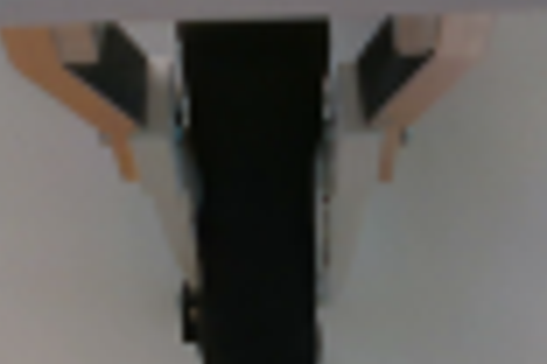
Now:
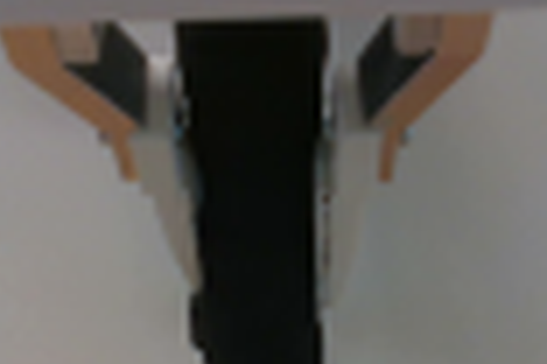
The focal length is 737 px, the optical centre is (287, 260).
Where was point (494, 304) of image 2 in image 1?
[136, 278]
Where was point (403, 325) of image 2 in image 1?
[50, 299]
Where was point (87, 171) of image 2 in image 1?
out of view
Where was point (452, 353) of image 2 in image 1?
[106, 327]
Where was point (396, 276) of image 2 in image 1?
[30, 250]
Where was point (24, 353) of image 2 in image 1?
out of view
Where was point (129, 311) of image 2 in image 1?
out of view
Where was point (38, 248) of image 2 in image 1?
out of view
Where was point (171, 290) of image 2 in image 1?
out of view
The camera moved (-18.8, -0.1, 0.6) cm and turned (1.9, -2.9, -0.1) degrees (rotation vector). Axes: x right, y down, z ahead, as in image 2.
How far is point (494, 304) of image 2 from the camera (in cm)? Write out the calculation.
Same point in image 1: (136, 278)
Lens distortion: small
Without the rotation = (136, 278) rotated by (-1.9, 2.9, 0.1) degrees = (174, 302)
Shift in x = 174 - 494 = -320 px
Pixels from centre = 174 - 287 = -113 px
Depth = (focal length * move right - pixels from centre * move ahead) / shift = (737 * (-18.8) - (-113) * 0.6) / (-320) = (-13855.6 - (-67.8)) / (-320) = -13787.8 / (-320) = 43.1 cm
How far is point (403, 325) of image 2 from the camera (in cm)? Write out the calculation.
Same point in image 1: (50, 299)
Lens distortion: small
Without the rotation = (50, 299) rotated by (-1.9, 2.9, 0.1) degrees = (90, 322)
Shift in x = 90 - 403 = -313 px
Pixels from centre = 90 - 287 = -197 px
Depth = (focal length * move right - pixels from centre * move ahead) / shift = (737 * (-18.8) - (-197) * 0.6) / (-313) = (-13855.6 - (-118.2)) / (-313) = -13737.4 / (-313) = 43.9 cm
